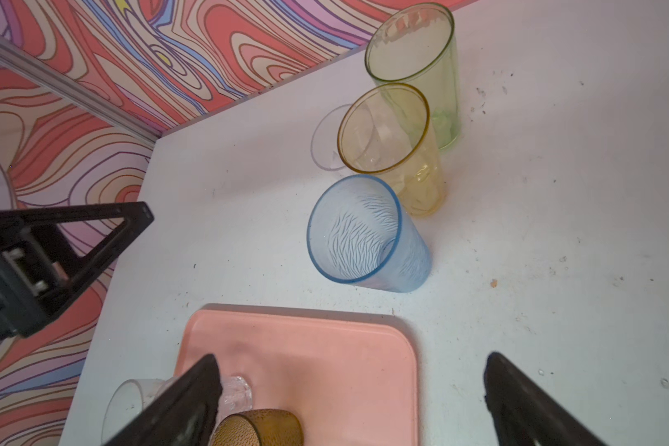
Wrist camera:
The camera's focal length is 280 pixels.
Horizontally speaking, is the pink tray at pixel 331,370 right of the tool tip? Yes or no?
no
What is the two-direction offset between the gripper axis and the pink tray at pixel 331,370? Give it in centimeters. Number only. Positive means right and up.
[-1.6, -21.6]
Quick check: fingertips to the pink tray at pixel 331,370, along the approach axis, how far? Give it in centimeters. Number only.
15.1
